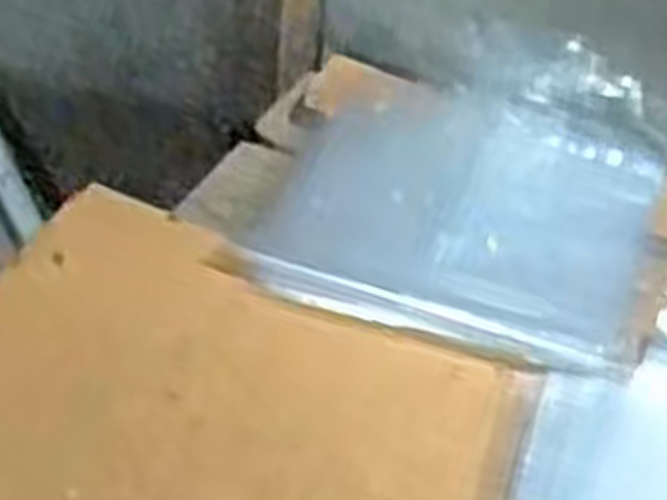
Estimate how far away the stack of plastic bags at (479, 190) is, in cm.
89.8
